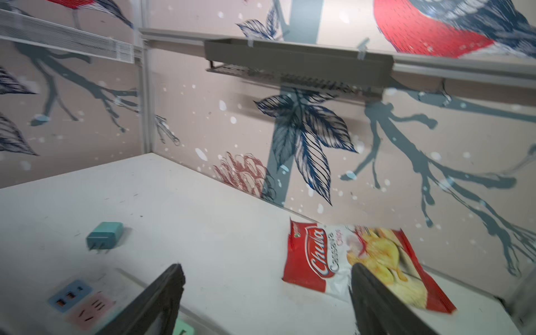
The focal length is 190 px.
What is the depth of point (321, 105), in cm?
51.8
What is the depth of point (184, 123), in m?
0.74
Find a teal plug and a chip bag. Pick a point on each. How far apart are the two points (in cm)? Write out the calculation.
Teal plug: pixel (103, 239), depth ≈ 35.0 cm
Chip bag: pixel (326, 249), depth ≈ 41.8 cm
Gap across the image ≈ 44.0 cm
Depth gap = 41.8 - 35.0 = 6.8 cm
Distance = √(gap across the image² + depth gap²) = √(44.0² + 6.8²) = 44.5 cm
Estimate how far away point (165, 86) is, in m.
0.73
